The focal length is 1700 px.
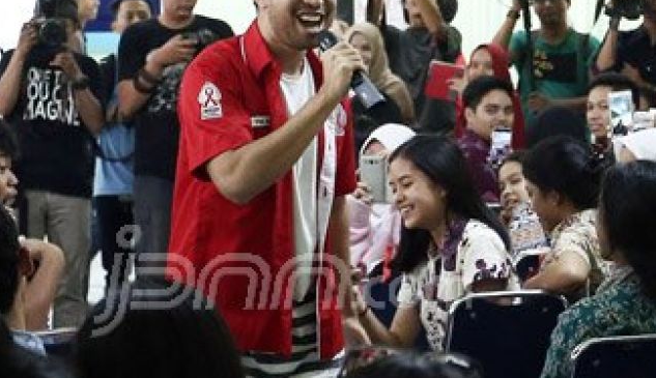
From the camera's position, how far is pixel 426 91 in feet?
24.3

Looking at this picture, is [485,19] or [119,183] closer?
[119,183]

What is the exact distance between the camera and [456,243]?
4112 millimetres

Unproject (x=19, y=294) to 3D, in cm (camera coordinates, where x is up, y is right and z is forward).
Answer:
(-18, -51, 281)

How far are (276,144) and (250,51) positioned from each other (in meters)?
0.28

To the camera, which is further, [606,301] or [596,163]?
[596,163]

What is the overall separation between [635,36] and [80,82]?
8.35 feet

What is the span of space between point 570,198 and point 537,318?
58 cm

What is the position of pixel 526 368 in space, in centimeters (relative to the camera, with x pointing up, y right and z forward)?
(-41, 45, 388)

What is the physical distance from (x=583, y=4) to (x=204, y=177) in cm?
767

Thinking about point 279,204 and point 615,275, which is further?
point 615,275

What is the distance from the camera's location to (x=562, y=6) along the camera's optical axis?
7.51 meters

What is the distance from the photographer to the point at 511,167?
531cm

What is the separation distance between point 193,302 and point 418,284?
2089 millimetres

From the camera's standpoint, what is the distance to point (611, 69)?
24.0ft

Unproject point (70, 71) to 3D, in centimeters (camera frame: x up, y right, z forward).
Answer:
(43, -95, 627)

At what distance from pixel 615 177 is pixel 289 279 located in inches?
35.0

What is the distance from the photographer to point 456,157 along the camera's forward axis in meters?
4.17

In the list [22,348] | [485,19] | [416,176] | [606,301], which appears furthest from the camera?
[485,19]

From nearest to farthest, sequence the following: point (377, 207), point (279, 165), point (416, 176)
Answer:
1. point (279, 165)
2. point (416, 176)
3. point (377, 207)

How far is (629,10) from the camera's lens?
24.9 ft

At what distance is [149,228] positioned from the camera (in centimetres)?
590

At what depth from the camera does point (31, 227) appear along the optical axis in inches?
255
